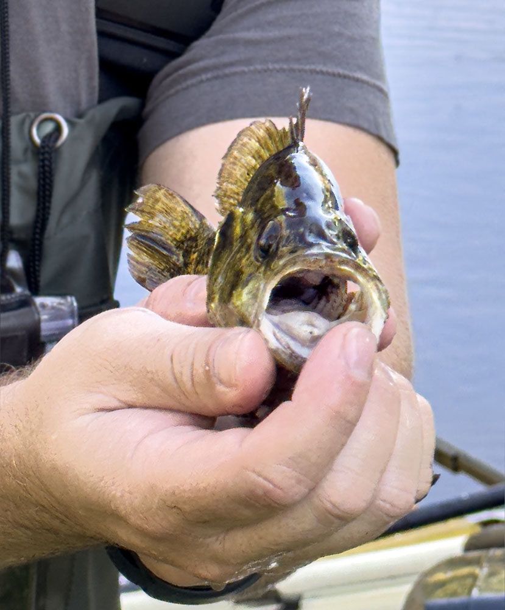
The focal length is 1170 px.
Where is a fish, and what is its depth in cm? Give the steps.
Position in the image: (265, 243)
Opposite edges: (148, 185), (385, 319)
Size in pixels = sqrt((385 - 148)^2 + (319 - 185)^2) = 272 px
True size ≈ 7.6 cm
Depth = focal length * true size / size in pixels = 1170 * 7.6 / 272 = 32.7 cm
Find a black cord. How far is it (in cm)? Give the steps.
Position in the image: (41, 207)
Opposite edges: (31, 293), (51, 132)
Size in pixels = sqrt((51 - 31)^2 + (293 - 132)^2) = 162 px
True size ≈ 6.8 cm
Depth = focal length * true size / size in pixels = 1170 * 6.8 / 162 = 49.1 cm
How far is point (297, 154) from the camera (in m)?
0.343
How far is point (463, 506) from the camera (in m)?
0.533
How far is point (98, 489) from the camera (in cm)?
33.2
